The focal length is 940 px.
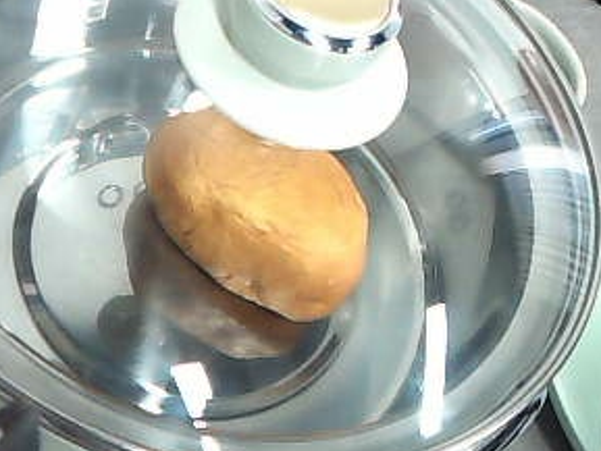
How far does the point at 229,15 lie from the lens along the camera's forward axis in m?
0.26

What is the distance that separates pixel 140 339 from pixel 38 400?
0.14 meters

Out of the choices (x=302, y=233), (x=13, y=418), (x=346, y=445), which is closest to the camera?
(x=13, y=418)

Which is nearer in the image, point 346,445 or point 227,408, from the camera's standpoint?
point 346,445

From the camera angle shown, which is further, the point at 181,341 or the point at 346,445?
the point at 181,341

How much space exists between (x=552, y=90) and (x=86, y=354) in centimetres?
19.9

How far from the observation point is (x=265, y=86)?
0.26 m

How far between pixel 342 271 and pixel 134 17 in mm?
134

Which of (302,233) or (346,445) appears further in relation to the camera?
(302,233)

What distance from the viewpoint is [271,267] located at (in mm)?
337

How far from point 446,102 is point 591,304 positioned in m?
0.12

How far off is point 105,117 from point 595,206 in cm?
20.0

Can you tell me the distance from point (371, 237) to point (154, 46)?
12.2cm

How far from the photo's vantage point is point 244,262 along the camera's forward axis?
341mm

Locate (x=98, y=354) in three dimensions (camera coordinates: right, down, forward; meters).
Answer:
(-0.074, 0.047, 0.353)

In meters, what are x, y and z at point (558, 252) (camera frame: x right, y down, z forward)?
(0.089, 0.009, 0.323)

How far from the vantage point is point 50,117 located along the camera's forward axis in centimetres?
37.7

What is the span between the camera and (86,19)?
0.36 metres

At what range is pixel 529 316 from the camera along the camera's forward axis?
0.31m

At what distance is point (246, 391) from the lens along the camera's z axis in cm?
36.8

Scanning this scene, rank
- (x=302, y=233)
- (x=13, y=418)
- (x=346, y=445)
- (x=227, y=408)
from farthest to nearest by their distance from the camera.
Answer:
(x=227, y=408), (x=302, y=233), (x=346, y=445), (x=13, y=418)

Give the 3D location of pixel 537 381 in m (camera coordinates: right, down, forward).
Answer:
(0.071, 0.047, 0.282)

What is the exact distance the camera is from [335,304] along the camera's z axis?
350 millimetres
